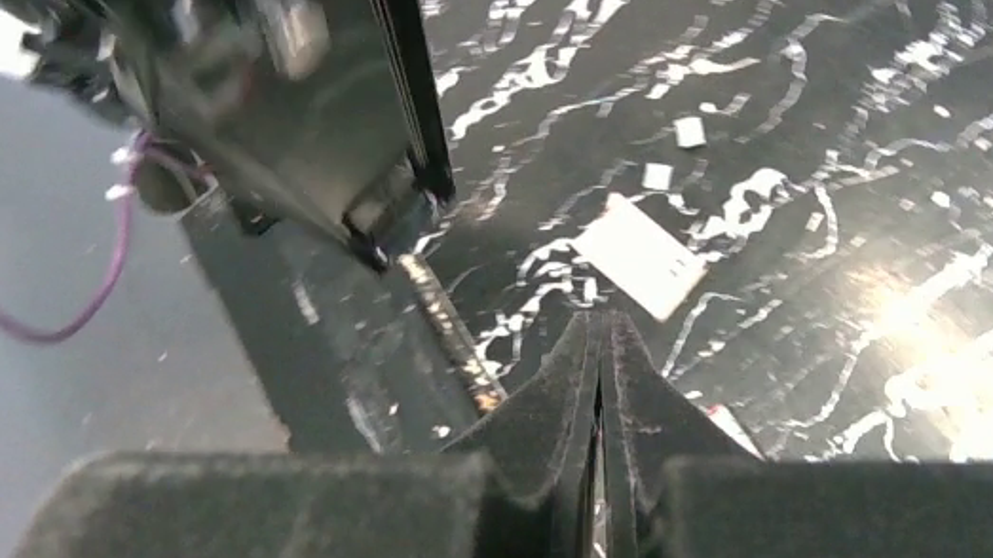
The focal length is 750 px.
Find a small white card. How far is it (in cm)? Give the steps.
Pixel: (642, 260)
Edge pixels: (596, 221), (687, 296)
Apparent size = √((687 − 596)² + (296 − 221)²) = 118 px
Actual size ≈ 6.8 cm
Distance from the camera = focal length × actual size ÷ apparent size = 750 × 6.8 ÷ 118 = 43.2 cm
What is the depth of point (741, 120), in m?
0.428
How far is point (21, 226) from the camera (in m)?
0.582
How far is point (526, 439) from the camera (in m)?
0.084
